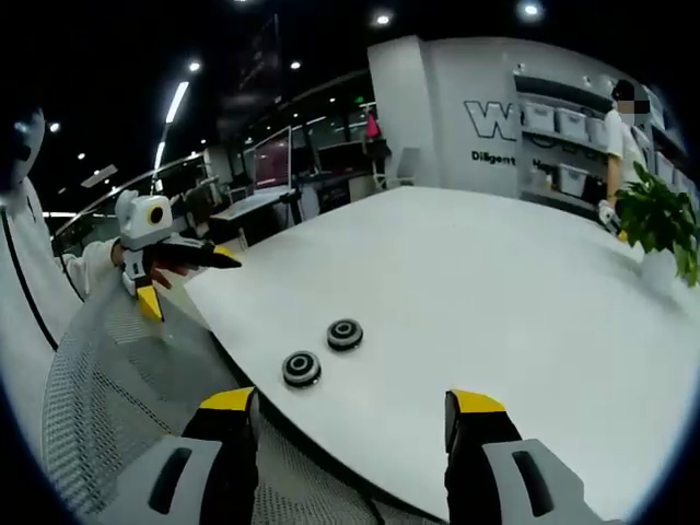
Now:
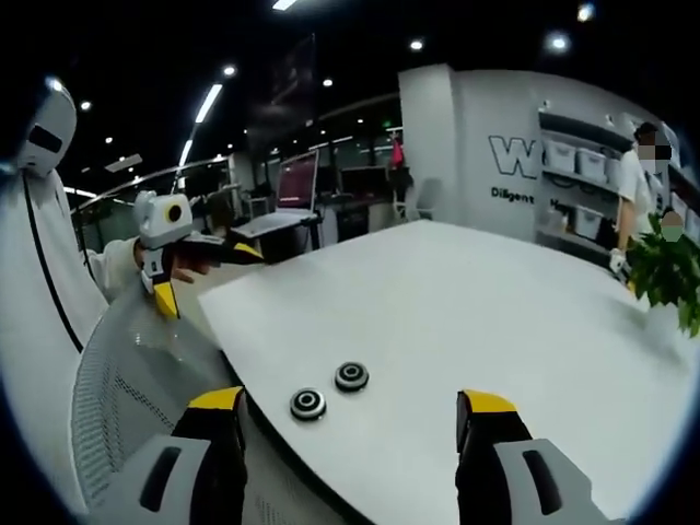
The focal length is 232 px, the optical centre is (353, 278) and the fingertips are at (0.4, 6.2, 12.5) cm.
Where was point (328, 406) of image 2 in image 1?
[323, 367]
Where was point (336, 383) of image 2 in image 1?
[328, 342]
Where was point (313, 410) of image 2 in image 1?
[306, 374]
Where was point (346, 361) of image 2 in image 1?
[337, 319]
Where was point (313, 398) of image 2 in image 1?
[305, 361]
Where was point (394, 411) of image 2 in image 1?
[393, 366]
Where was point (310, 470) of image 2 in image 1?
[308, 439]
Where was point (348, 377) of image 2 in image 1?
[340, 335]
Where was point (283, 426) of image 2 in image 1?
[276, 394]
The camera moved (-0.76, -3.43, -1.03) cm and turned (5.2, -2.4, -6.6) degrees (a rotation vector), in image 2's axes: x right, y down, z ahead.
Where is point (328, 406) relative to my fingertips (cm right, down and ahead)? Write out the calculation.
Match in image 1: (323, 367)
Lens distortion: too large to triangulate
Estimated depth ≈ 25.0 cm
Right of the camera ≈ -2.9 cm
Down from the camera ≈ 15.4 cm
From the fingertips = (right, down, depth) − fingertips = (-2.9, 15.4, 25.0) − (0.4, 6.2, 12.5) = (-3.3, 9.2, 12.5) cm
Is that point where the fingertips would close? no
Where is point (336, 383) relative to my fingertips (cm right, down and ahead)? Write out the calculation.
Match in image 1: (328, 342)
Lens distortion: too large to triangulate
Estimated depth ≈ 27.7 cm
Right of the camera ≈ -2.2 cm
Down from the camera ≈ 13.5 cm
From the fingertips = (right, down, depth) − fingertips = (-2.2, 13.5, 27.7) − (0.4, 6.2, 12.5) = (-2.6, 7.3, 15.2) cm
Is that point where the fingertips would close? no
